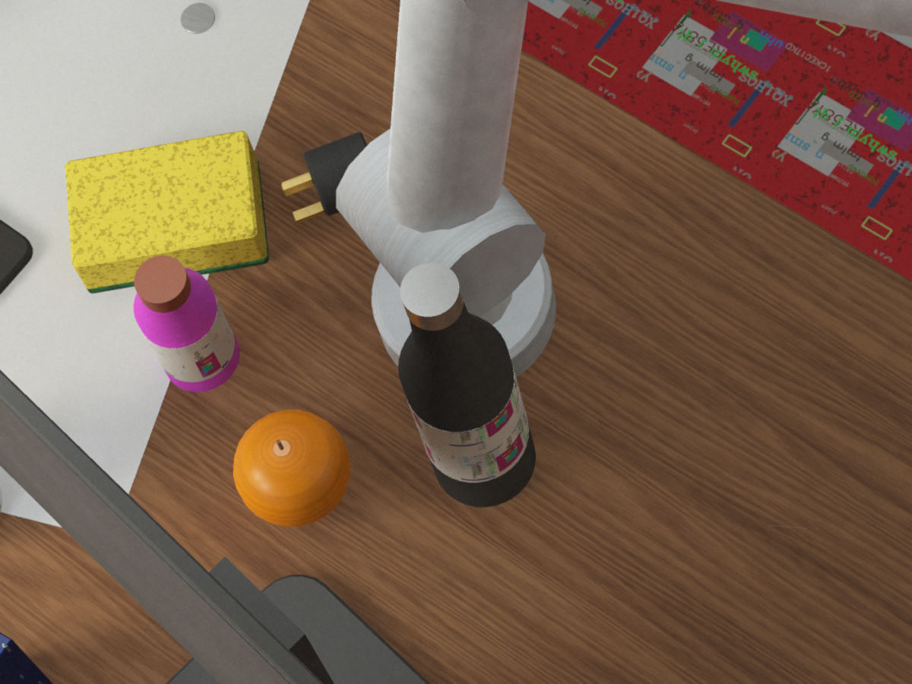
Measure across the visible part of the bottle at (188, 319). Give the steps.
Physical size ≈ 4.6 cm
Opposite edges: (148, 342), (219, 303)
Apparent size = sqrt((219 - 148)^2 + (342 - 303)^2) = 81 px
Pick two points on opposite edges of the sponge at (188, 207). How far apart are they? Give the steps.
Physical size ≈ 11.7 cm
Opposite edges: (69, 228), (261, 195)
Apparent size = sqrt((261 - 69)^2 + (228 - 195)^2) = 195 px
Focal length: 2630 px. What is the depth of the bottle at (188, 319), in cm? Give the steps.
Depth = focal length * physical size / apparent size = 2630 * 4.6 / 81 = 149.4 cm
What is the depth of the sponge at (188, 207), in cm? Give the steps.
Depth = focal length * physical size / apparent size = 2630 * 11.7 / 195 = 157.8 cm
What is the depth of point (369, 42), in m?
1.653
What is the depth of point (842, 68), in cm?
260.1
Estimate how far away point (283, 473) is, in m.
1.475
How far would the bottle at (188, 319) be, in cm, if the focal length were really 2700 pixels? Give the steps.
Depth = focal length * physical size / apparent size = 2700 * 4.6 / 81 = 153.3 cm
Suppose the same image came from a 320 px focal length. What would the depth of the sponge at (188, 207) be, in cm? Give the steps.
Depth = focal length * physical size / apparent size = 320 * 11.7 / 195 = 19.2 cm
